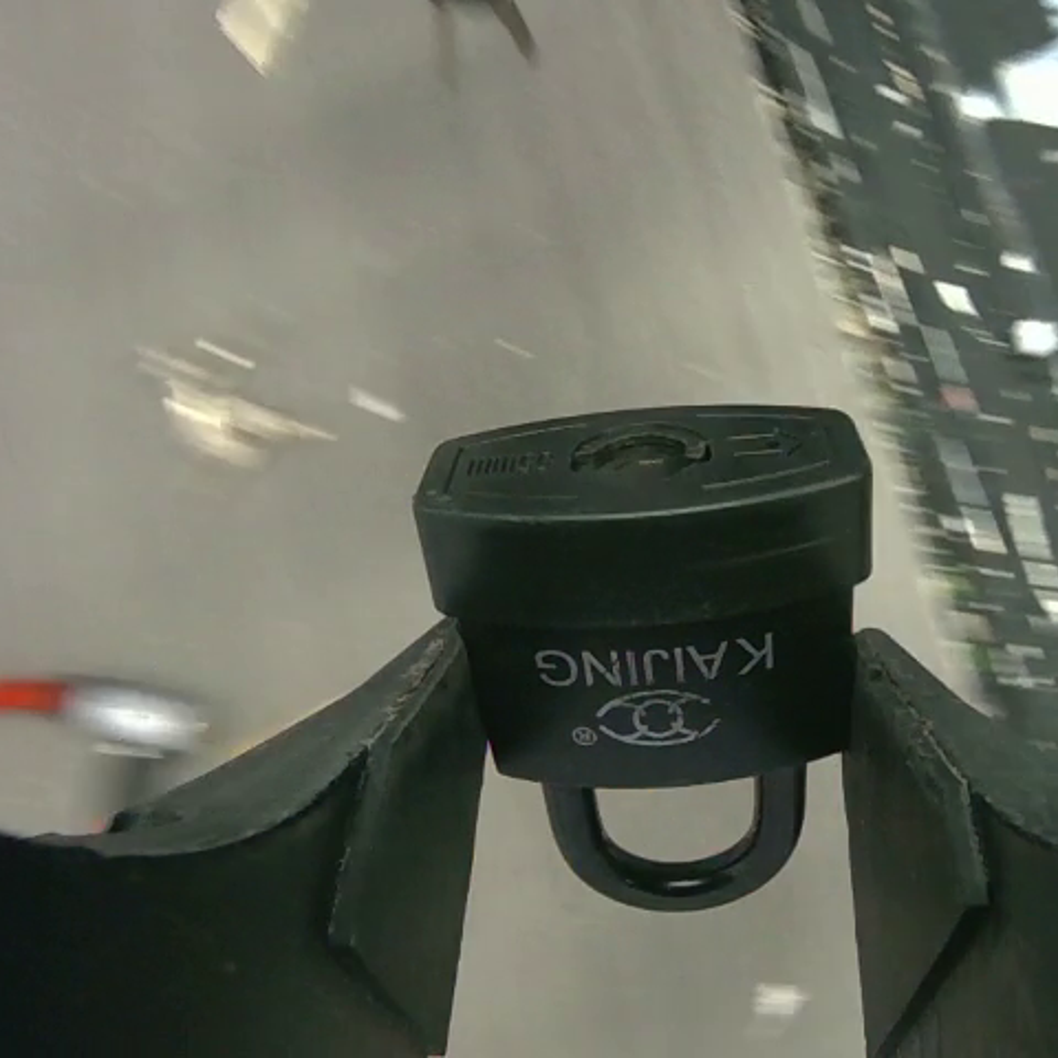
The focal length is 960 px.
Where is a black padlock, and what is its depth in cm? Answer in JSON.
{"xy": [646, 538], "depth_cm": 11.0}
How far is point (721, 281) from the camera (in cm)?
37.8
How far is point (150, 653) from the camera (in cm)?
39.4
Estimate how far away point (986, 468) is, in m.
0.35
